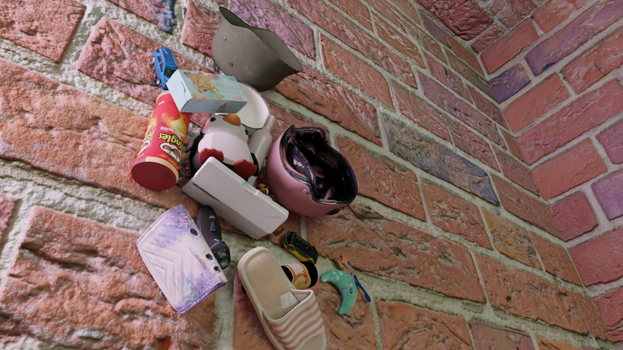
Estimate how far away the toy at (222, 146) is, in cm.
97.4
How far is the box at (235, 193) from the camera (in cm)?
90.5
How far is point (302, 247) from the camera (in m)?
1.025
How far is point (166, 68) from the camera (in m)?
1.033
